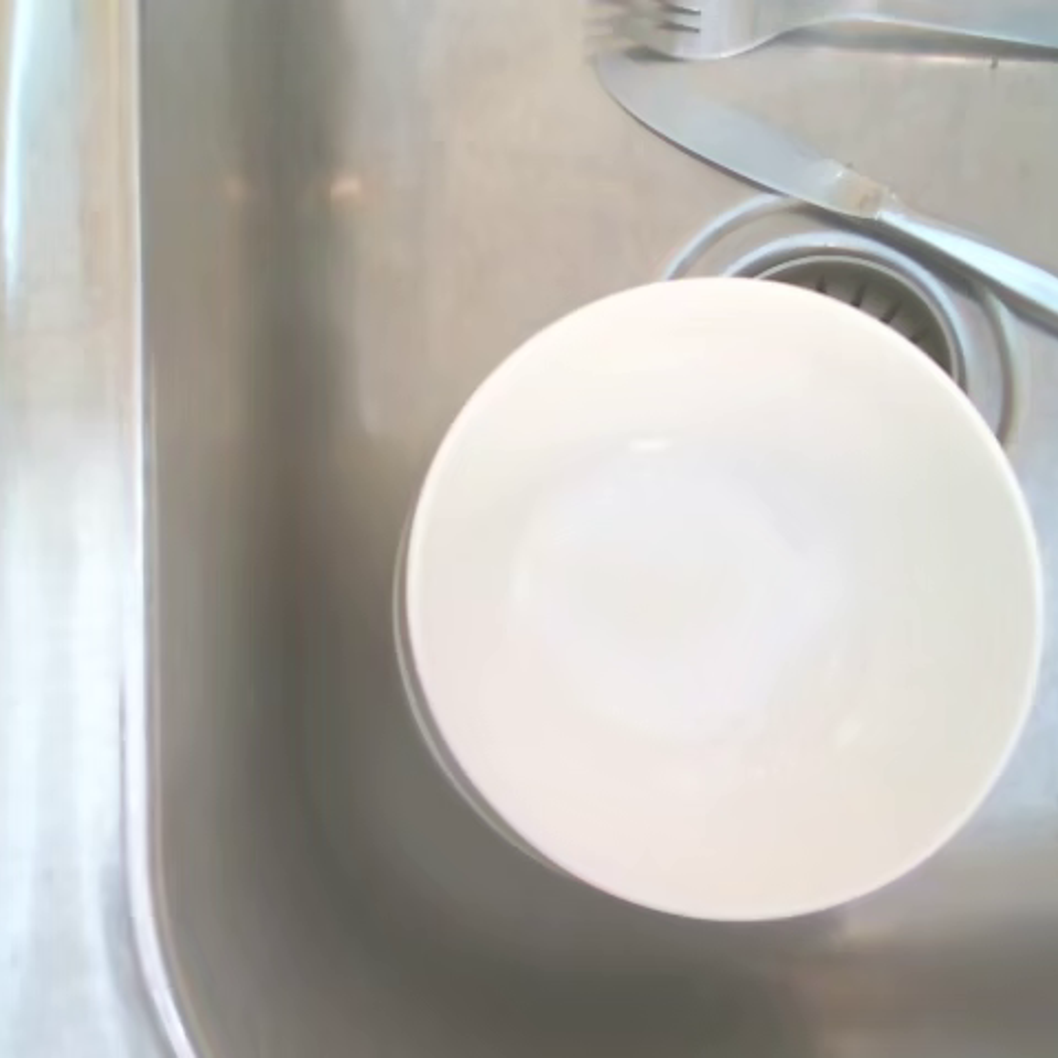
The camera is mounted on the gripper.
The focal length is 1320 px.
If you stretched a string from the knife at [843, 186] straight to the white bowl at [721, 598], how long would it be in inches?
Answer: 6.6
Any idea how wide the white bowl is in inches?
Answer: 6.2
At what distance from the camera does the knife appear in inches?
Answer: 17.1
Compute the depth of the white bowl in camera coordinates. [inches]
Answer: 13.7
